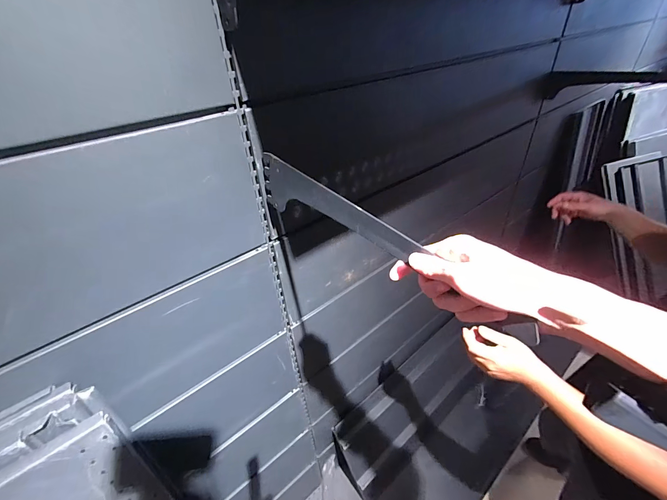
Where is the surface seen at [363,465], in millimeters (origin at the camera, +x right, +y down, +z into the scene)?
(120, 871, 1265)

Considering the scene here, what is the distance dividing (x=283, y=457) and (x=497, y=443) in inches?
39.72

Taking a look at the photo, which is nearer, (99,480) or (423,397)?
(99,480)

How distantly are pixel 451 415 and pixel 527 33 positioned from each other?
5.163 ft

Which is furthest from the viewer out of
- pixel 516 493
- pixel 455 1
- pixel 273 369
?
pixel 516 493

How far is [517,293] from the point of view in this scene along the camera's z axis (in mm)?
258

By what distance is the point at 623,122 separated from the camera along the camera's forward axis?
1727mm

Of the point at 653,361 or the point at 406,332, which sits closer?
the point at 653,361

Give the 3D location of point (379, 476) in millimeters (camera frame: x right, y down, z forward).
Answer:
(185, 918, 1269)

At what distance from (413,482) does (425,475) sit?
0.068 meters

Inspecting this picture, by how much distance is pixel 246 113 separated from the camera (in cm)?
48.3

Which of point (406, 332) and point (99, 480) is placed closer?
point (99, 480)

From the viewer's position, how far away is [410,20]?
118.1cm

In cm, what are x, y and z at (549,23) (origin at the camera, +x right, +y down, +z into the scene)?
(70.7, -74.3, 102.9)

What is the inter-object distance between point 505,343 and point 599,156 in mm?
1784

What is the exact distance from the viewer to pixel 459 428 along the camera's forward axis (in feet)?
4.784

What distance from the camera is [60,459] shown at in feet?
1.274

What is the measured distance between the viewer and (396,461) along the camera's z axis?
1.313 m

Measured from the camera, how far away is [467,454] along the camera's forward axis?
1.428m

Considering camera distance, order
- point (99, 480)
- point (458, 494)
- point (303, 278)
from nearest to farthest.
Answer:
point (99, 480) < point (303, 278) < point (458, 494)

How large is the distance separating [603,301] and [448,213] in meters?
1.096

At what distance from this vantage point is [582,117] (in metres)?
1.483

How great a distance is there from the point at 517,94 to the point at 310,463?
1.503 meters
